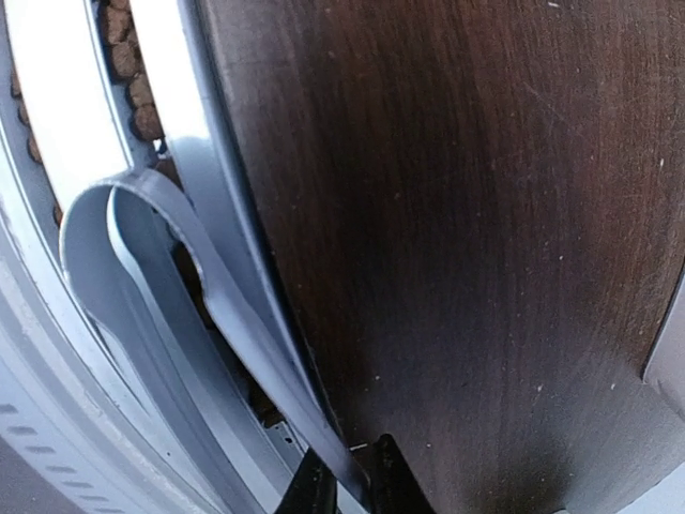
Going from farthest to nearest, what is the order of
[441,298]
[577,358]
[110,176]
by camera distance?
[577,358] > [441,298] > [110,176]

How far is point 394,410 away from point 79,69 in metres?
0.12

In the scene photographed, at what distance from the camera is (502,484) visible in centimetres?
14.6

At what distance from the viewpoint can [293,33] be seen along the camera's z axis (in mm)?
56

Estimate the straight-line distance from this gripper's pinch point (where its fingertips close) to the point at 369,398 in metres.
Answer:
0.01

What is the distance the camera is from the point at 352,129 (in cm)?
6.6

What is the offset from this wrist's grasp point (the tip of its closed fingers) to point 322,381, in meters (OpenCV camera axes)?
(-0.008, -0.021, 0.000)

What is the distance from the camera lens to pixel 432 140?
0.07m

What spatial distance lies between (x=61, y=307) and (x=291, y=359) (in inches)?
2.35

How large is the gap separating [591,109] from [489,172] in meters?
0.03

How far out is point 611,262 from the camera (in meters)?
0.09

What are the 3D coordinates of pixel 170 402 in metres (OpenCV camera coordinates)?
(-0.045, 0.038, 0.080)

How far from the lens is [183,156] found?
62 mm

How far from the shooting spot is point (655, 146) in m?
0.08

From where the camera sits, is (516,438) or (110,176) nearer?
(110,176)

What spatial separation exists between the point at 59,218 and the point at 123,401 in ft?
0.17

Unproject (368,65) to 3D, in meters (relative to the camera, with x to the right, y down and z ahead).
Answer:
(0.004, -0.035, 0.061)

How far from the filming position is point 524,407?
116mm

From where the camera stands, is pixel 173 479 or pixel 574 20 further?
pixel 173 479

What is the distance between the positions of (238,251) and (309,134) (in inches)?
1.08

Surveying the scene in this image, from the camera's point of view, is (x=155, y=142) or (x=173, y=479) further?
(x=173, y=479)

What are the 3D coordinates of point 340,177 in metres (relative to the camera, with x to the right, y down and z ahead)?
(-0.001, -0.015, 0.070)

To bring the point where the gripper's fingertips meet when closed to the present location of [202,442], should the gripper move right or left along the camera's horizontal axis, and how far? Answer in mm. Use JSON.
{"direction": "left", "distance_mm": 43}

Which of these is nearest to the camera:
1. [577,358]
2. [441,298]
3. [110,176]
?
[110,176]

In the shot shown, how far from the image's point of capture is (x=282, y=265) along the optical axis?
0.08 meters

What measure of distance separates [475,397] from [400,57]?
0.10 metres

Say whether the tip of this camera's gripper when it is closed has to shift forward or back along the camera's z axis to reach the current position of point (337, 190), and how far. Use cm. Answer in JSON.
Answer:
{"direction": "back", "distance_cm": 2.1}
